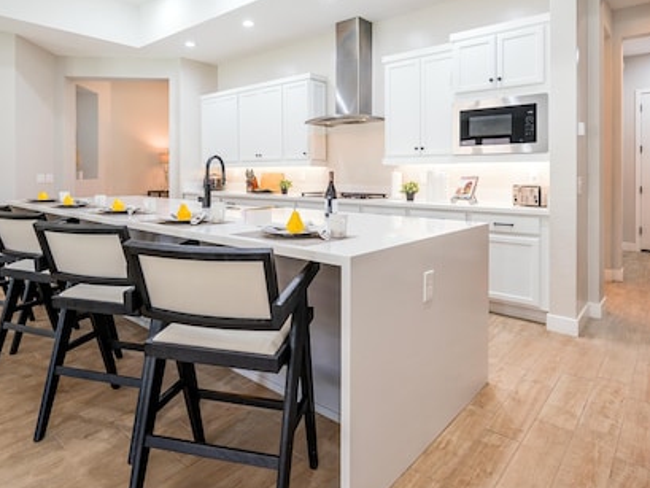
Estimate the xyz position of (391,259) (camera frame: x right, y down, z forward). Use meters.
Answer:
(0.23, 0.05, 1.57)

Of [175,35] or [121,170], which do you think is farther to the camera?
[121,170]

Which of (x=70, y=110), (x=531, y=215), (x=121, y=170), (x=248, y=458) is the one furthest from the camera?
(x=121, y=170)

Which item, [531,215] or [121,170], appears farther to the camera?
[121,170]

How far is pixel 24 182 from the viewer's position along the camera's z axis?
5.69 meters

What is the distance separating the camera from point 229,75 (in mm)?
6643

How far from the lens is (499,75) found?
3.54m

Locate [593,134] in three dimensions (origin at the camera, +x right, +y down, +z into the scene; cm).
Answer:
(215, -89, 355)

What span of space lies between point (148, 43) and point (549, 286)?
17.9 feet

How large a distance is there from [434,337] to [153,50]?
579cm

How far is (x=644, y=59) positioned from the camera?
634 cm

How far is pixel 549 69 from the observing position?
3299 mm

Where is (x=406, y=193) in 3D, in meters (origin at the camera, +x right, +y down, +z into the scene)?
(0.79, -0.51, 4.35)

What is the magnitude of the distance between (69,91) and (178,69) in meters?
1.70

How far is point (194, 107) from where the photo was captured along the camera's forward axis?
257 inches

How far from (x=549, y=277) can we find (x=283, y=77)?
4.17 meters

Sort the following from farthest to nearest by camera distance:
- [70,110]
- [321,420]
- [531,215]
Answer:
1. [70,110]
2. [531,215]
3. [321,420]

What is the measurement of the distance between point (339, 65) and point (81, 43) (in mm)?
3461

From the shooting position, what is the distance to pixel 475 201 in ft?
13.7

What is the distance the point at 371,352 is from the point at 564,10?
2.96 meters

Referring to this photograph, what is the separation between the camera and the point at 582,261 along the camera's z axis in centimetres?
347

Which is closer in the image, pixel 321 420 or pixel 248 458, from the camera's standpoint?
pixel 248 458

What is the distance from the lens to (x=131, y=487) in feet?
4.69
